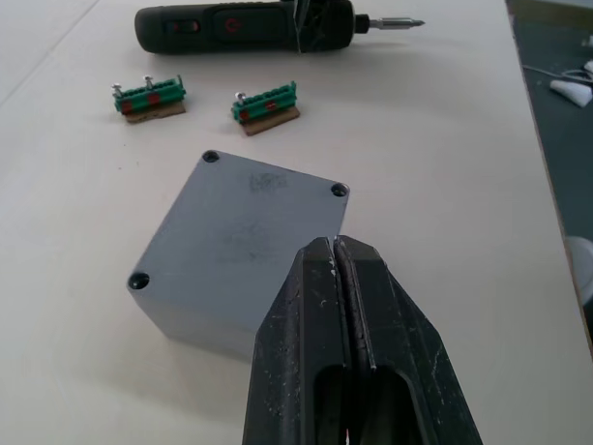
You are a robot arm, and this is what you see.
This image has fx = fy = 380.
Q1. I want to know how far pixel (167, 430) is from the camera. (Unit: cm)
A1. Pixel (167, 430) sits about 16.0 centimeters away.

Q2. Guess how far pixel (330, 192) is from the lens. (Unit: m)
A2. Close to 0.167 meters.

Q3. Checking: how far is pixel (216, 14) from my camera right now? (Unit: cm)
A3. Roughly 28.6 centimeters.

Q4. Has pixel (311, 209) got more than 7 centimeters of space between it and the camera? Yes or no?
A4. yes

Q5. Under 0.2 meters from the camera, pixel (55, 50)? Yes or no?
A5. no

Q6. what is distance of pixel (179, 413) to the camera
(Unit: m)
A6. Close to 0.164 meters.

